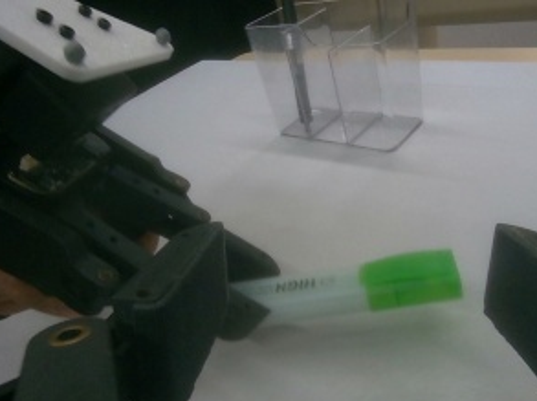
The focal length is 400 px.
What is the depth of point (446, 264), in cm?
17.4
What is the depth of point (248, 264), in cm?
19.6
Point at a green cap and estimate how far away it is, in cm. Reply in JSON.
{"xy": [405, 279], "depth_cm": 17.3}
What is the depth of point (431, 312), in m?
0.197
